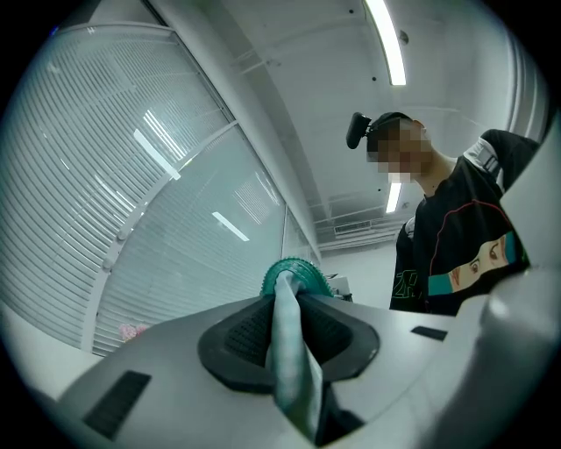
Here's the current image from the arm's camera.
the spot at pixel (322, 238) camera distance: 358 cm.
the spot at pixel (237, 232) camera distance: 81 cm.
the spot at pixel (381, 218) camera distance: 293 cm.
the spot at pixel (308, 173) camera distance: 244 cm.
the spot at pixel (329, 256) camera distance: 342 cm.
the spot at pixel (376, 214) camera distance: 303 cm.
